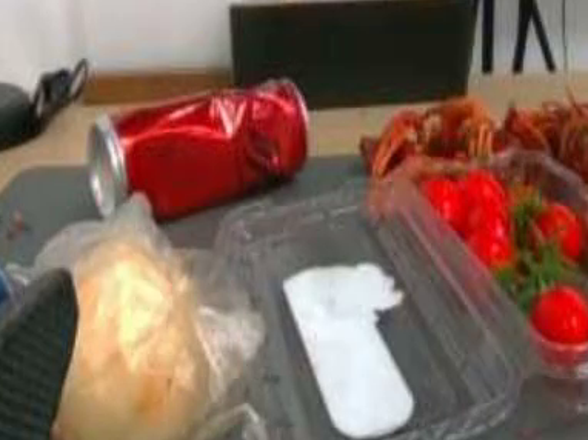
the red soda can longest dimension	6 inches
